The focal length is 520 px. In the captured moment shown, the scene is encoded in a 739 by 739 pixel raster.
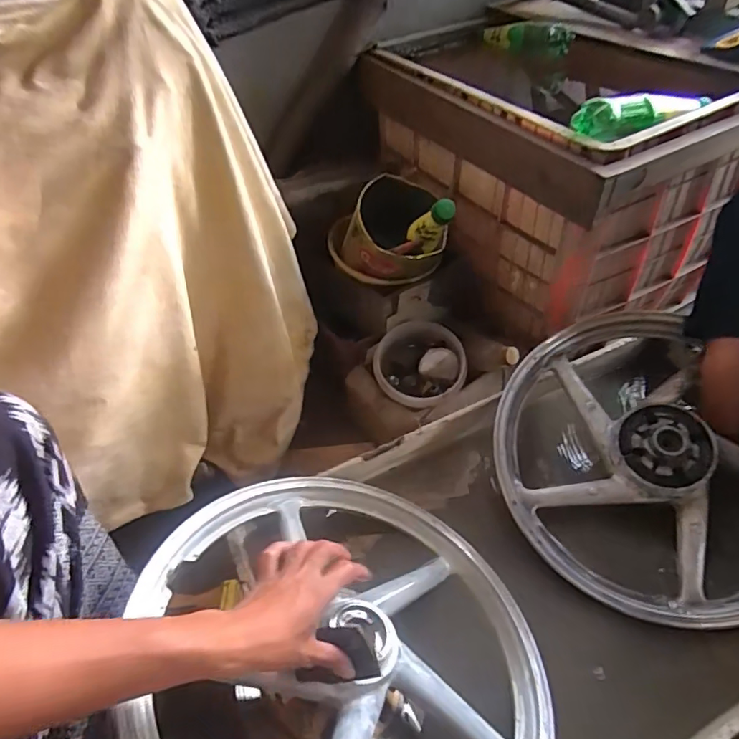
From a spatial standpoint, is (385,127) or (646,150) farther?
(385,127)

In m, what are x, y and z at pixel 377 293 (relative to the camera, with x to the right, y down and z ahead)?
(0.014, -0.123, 0.858)

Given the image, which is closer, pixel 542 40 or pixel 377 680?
pixel 377 680

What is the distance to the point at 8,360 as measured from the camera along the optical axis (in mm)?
538

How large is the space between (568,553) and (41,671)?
1.902 feet

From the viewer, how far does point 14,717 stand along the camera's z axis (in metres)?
0.329

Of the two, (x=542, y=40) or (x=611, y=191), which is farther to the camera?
(x=542, y=40)

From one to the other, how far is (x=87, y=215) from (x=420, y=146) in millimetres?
754

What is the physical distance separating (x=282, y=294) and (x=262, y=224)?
11.1cm

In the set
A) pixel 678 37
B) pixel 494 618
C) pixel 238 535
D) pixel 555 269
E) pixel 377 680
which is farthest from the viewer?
pixel 678 37

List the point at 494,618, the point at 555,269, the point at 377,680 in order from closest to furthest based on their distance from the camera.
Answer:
the point at 377,680 < the point at 494,618 < the point at 555,269

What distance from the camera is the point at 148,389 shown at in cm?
64.7

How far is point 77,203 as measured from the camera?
1.748 ft

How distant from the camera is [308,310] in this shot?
85.6cm

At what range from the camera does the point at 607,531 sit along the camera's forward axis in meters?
0.697

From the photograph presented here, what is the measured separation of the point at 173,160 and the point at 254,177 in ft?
0.408

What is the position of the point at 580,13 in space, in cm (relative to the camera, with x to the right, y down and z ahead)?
(41.2, -68.7, 102.6)

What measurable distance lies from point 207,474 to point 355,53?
839mm

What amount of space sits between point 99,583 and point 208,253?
405 mm

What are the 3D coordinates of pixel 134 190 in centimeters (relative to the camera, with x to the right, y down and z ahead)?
(-23.9, -18.2, 54.8)

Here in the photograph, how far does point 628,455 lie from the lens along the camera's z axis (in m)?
0.686

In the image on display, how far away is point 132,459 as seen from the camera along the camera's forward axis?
2.194ft

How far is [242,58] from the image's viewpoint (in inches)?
38.26
